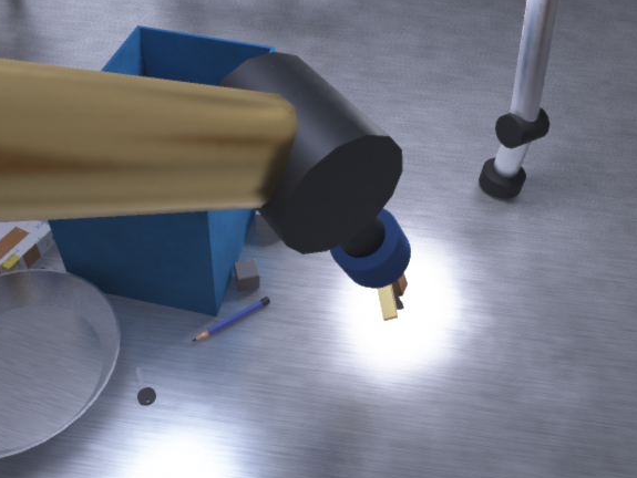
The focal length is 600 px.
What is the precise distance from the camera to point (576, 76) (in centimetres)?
121.6

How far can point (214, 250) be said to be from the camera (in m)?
0.696

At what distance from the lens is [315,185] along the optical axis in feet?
1.235

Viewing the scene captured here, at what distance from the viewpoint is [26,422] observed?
0.668 metres

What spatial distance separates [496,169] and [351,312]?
344 mm

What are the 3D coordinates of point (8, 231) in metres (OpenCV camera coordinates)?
(-0.423, -0.010, 0.812)

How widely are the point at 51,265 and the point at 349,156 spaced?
1.930ft

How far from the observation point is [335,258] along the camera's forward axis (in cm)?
55.6

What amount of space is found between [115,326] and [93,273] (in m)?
0.092

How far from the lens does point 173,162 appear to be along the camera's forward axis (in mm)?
312

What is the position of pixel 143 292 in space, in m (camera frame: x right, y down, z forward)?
(-0.225, 0.069, 0.772)

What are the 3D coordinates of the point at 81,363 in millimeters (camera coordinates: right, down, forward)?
(-282, 148, 719)

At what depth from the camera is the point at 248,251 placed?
0.855 meters

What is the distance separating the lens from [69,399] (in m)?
0.688

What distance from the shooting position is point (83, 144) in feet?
0.899

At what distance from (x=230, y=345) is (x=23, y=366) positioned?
24.3 centimetres

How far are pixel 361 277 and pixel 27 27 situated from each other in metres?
1.032
